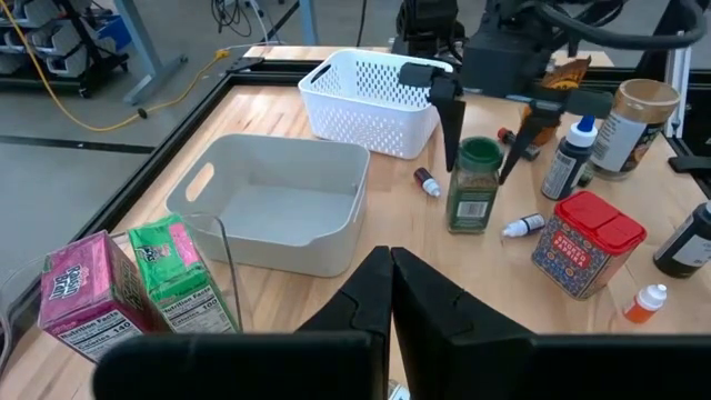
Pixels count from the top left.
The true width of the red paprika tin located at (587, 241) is 73 mm.
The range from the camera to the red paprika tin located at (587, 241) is 311 mm.
